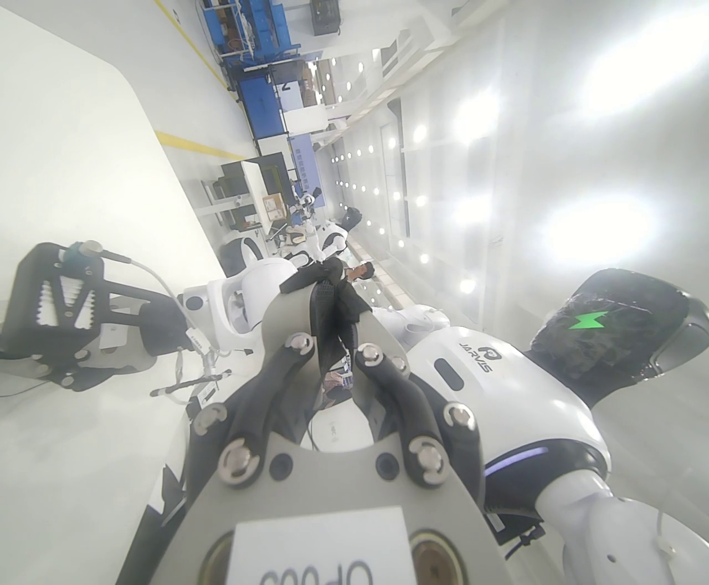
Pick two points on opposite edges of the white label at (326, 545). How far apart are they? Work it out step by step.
Real size ~ 3.6 cm
Edges: (233, 545), (409, 545)
Apparent size = 409 - 233 = 176 px
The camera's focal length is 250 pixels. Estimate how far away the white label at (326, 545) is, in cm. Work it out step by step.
Distance from the camera = focal length * real size / apparent size = 250 * 3.6 / 176 = 5.1 cm
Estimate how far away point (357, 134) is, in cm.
700.6
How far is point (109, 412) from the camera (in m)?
0.293
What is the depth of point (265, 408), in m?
0.077
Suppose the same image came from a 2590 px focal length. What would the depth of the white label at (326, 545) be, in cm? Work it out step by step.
Distance from the camera = focal length * real size / apparent size = 2590 * 3.6 / 176 = 53.0 cm
